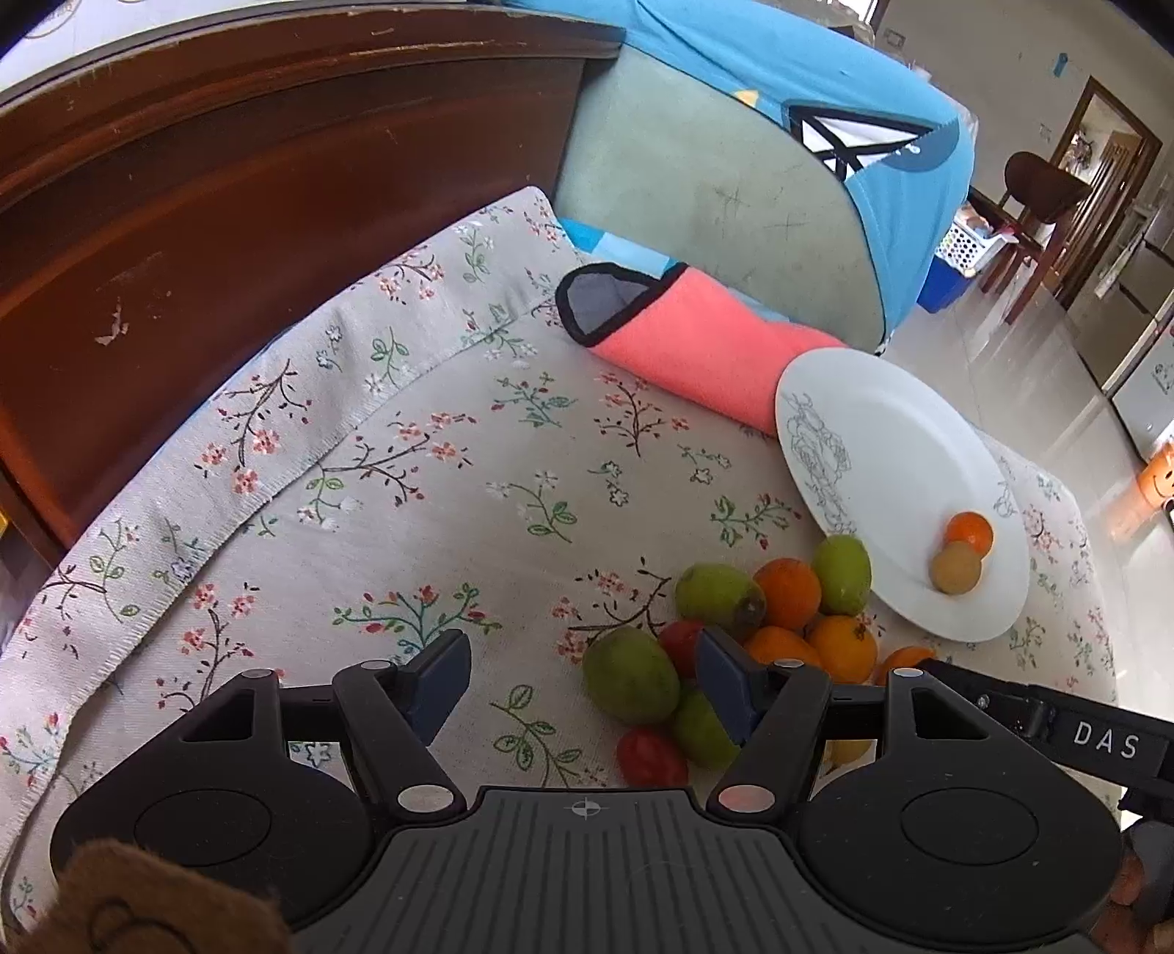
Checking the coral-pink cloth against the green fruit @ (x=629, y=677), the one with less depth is the green fruit.
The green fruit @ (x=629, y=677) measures 2.8 centimetres across.
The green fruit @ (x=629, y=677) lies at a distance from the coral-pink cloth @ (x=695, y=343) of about 19.4 centimetres.
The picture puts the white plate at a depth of 29.5 centimetres.
